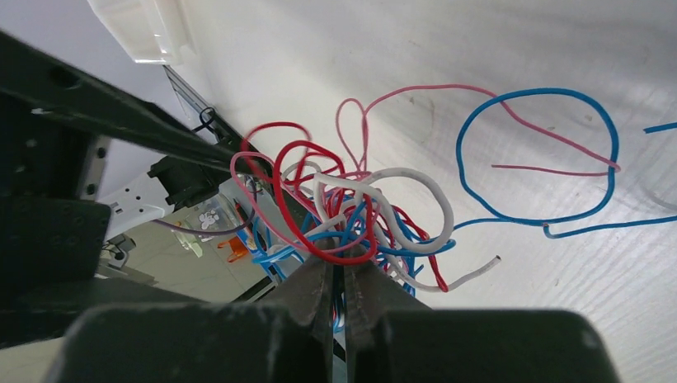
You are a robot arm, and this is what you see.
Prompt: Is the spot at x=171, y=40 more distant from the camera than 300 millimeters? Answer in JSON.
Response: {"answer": true}

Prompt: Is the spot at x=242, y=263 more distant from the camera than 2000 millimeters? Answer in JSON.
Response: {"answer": true}

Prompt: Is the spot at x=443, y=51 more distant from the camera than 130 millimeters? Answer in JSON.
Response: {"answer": true}

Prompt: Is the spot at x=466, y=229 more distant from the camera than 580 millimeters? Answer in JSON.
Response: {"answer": false}

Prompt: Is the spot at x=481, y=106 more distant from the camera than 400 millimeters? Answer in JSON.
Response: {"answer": false}

